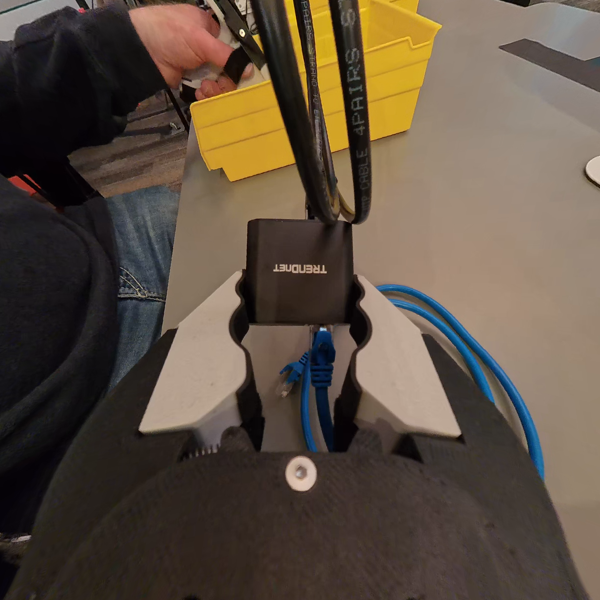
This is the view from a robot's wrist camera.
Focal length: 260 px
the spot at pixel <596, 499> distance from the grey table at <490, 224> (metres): 0.215
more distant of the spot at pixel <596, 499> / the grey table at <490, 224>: grey table at <490, 224>
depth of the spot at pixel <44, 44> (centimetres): 28.6
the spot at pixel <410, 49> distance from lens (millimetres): 274
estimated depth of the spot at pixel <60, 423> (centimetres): 20.6
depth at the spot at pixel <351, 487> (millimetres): 48
